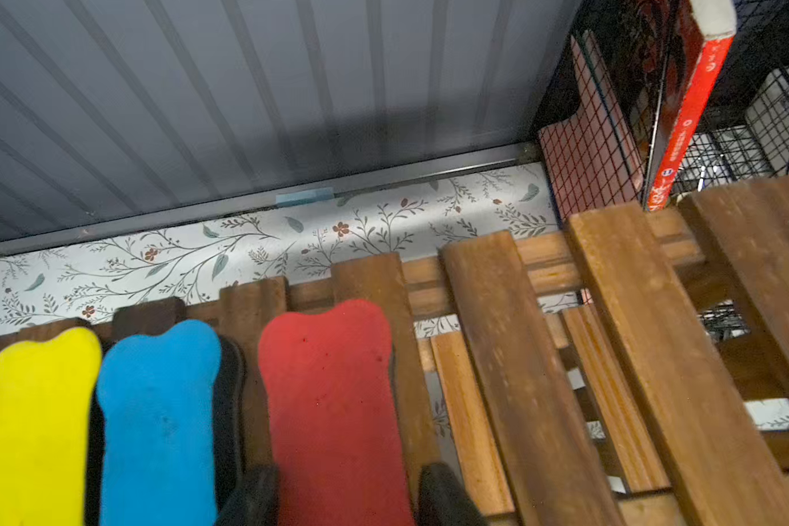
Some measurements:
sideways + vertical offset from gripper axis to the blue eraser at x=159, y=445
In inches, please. 1.9 inches left, then 0.1 inches up
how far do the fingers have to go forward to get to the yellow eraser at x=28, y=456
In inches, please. ~0.4 inches
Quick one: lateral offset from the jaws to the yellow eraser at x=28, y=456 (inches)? 3.4 inches left
